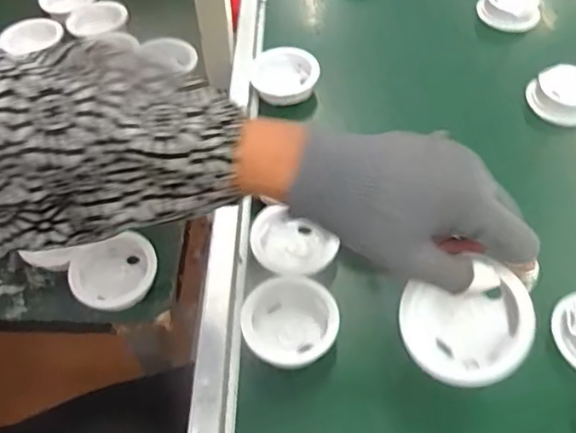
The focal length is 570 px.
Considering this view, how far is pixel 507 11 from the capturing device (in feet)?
2.215

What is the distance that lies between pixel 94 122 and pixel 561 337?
0.369 metres

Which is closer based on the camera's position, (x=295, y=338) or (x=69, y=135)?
(x=69, y=135)

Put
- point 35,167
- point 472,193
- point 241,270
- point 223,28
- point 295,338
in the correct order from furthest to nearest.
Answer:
point 223,28
point 241,270
point 295,338
point 35,167
point 472,193

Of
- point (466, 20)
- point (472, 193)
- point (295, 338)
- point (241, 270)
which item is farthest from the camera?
point (466, 20)

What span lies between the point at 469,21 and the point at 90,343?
1.068 m

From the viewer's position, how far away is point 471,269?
1.003 feet

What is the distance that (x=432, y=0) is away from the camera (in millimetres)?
725

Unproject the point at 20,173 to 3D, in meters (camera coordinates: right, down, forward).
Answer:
(-0.150, -0.024, 0.320)

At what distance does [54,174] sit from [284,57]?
0.368 metres

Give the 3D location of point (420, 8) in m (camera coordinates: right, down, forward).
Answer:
(0.169, -0.264, 0.725)

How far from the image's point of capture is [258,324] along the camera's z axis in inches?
17.49

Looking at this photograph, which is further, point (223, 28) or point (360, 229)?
point (223, 28)

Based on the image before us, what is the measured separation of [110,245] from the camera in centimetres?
50.8

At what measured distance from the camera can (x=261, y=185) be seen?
304 mm

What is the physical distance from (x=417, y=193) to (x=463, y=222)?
2.7 centimetres

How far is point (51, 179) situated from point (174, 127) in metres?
0.080

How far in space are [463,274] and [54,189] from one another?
231 millimetres

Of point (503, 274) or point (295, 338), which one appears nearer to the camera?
point (503, 274)

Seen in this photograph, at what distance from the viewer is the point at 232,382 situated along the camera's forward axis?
427 millimetres

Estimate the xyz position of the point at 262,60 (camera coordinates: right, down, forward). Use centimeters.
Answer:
(-2.8, -17.0, 62.4)

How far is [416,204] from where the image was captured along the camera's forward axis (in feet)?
0.950

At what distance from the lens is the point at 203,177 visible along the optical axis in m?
0.302
